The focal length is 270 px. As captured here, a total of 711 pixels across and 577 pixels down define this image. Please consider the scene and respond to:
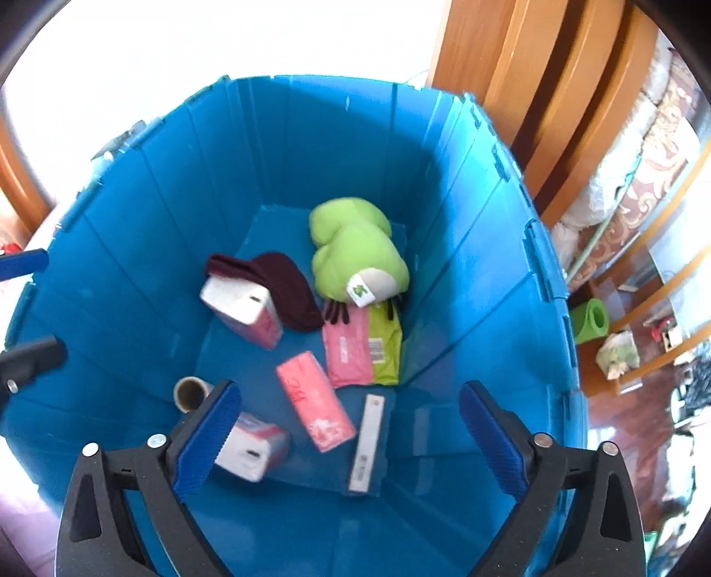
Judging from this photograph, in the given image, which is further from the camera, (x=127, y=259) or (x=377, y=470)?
(x=377, y=470)

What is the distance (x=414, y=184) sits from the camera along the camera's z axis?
1.534 ft

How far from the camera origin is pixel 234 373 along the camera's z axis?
1.293 ft

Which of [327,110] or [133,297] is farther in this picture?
[327,110]

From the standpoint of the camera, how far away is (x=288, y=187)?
0.508 m

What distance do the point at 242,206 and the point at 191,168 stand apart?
167mm

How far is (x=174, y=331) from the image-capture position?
1.084 ft

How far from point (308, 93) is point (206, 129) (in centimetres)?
16.7

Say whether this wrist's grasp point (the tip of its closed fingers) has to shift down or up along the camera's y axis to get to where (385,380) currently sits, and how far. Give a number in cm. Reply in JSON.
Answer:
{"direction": "down", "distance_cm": 8.0}

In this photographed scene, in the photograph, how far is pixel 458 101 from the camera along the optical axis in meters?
0.304

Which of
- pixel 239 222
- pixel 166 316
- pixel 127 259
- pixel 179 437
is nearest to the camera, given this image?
pixel 179 437

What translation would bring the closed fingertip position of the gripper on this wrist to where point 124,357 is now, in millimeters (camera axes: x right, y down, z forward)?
(-258, 26, 103)

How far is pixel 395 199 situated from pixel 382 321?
9.71 inches

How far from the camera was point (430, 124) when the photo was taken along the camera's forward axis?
14.11 inches

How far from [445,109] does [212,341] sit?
53.1 cm

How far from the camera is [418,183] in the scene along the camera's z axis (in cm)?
46.2

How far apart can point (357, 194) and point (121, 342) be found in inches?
18.32

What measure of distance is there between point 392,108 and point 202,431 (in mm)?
457

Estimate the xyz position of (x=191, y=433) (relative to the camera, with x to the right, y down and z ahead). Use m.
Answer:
(-0.051, 0.043, 0.072)

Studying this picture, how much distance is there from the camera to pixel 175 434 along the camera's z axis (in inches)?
2.73

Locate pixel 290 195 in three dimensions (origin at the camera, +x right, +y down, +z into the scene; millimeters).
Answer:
(-120, -221, 526)

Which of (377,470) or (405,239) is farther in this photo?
(405,239)

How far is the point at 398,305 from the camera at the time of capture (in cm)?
44.8

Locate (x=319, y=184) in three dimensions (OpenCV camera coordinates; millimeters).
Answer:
(-58, -229, 499)

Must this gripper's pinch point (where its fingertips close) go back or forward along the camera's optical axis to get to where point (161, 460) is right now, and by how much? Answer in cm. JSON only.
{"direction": "back", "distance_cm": 7.2}

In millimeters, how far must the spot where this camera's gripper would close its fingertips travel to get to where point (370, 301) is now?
257

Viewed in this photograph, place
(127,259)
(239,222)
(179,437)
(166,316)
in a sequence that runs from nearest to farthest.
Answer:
1. (179,437)
2. (127,259)
3. (166,316)
4. (239,222)
